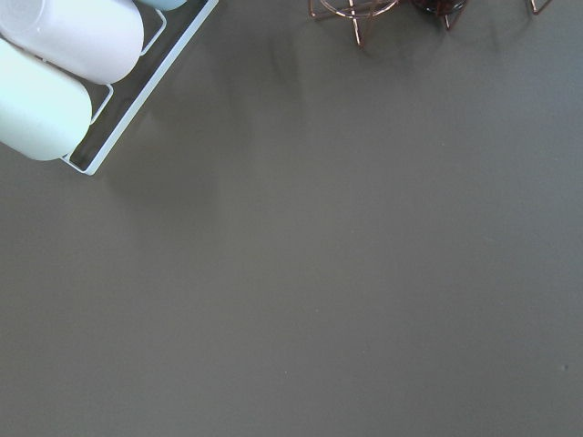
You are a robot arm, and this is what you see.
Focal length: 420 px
Tell me the distance from the viewpoint to the spot at 498,223. Give it in mm. Answer: 407 millimeters.
Tell me the distance from the viewpoint to the spot at 97,225. Give it in mm. Answer: 425 millimeters.
Tell me the distance from the viewpoint to the spot at 470,297. Give it in mm. Answer: 402 millimeters.
Tell me the distance from the viewpoint to the spot at 441,160. Give it in mm. Answer: 415 millimeters.
Tell me the distance from the viewpoint to the spot at 386,59. Give it in mm. Answer: 426 millimeters.
Tell me the distance from the viewpoint to the spot at 376,162. Give it in mm. Answer: 418 millimeters.
